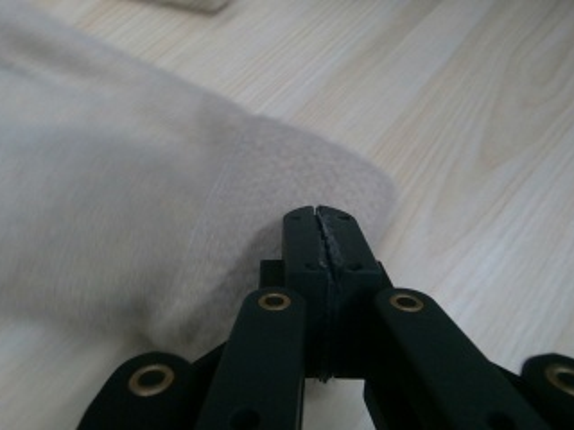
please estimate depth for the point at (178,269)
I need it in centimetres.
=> Roughly 9.6 centimetres from the viewpoint.
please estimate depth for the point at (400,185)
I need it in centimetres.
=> Roughly 13.8 centimetres from the viewpoint.
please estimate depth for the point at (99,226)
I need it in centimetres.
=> Roughly 9.9 centimetres from the viewpoint.
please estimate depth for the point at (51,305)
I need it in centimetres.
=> Roughly 10.8 centimetres from the viewpoint.
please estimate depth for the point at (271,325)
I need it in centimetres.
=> Roughly 6.4 centimetres from the viewpoint.
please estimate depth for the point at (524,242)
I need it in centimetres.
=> Roughly 13.6 centimetres from the viewpoint.
